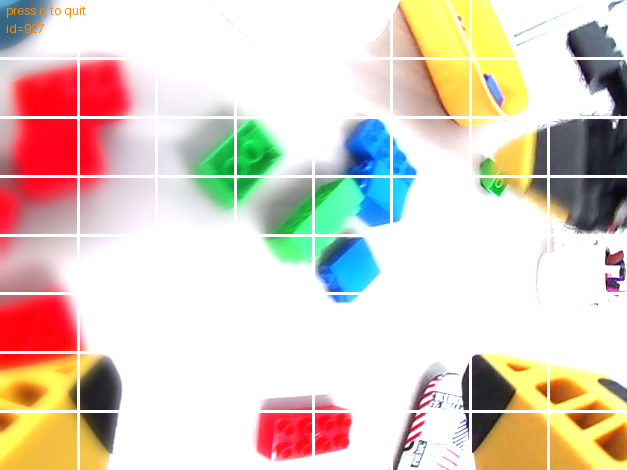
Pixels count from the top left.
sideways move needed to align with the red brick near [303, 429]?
right: 14 mm
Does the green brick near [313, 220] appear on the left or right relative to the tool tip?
right
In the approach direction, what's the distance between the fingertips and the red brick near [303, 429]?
70 mm
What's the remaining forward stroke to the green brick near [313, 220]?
153 mm
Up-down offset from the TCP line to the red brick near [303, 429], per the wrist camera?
down: 148 mm
